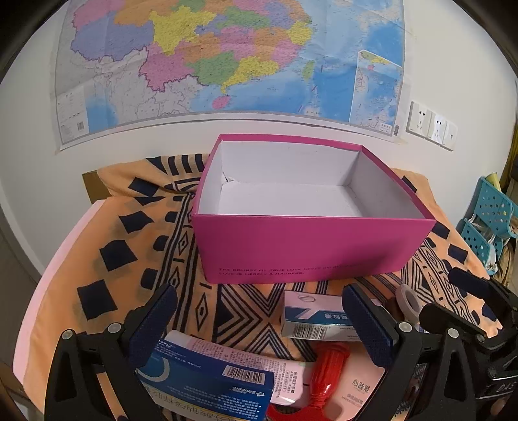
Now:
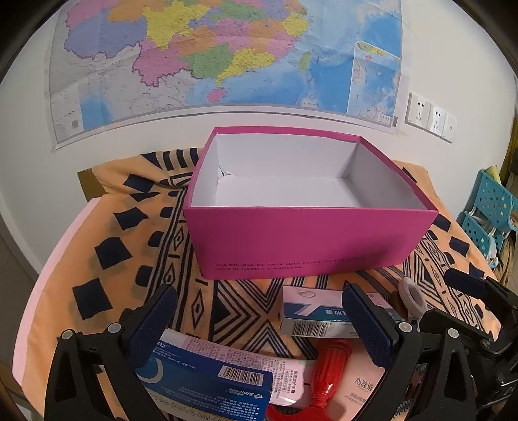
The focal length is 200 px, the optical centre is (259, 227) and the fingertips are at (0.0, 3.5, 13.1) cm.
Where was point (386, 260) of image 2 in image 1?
[384, 267]
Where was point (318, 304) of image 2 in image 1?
[317, 308]
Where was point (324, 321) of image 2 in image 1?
[323, 324]
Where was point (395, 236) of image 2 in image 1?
[393, 244]
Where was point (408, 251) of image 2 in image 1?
[406, 258]
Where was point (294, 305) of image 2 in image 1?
[295, 309]
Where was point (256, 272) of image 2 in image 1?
[258, 277]
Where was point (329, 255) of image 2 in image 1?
[329, 261]
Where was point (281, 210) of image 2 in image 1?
[285, 220]
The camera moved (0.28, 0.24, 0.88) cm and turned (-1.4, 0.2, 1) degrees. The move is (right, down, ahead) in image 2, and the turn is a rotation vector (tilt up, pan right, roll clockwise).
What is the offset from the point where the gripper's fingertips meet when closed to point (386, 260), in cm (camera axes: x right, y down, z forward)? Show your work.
Match in image 1: (384, 267)
Lens distortion: too large to triangulate
Depth by eye ≈ 23.0 cm
Right of the camera ≈ 17.3 cm
Down from the camera ≈ 4.5 cm
Offset = (right, down, depth) − fingertips = (17.3, 4.5, 23.0) − (0.0, 3.5, 13.1) = (17.3, 1.0, 9.9) cm
If I closed now, would that point be between the fingertips? no
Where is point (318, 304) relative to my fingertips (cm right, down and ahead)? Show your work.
Match in image 1: (317, 308)
Lens distortion: small
Without the rotation = (317, 308) rotated by (1.4, -0.2, -1) degrees = (317, 301)
Parallax in y = 301 − 304 = -3 px, too small to triangulate
Depth by eye ≈ 16.5 cm
Right of the camera ≈ 5.2 cm
Down from the camera ≈ 6.9 cm
Offset = (right, down, depth) − fingertips = (5.2, 6.9, 16.5) − (0.0, 3.5, 13.1) = (5.2, 3.4, 3.4) cm
If I closed now, would that point be between the fingertips? no
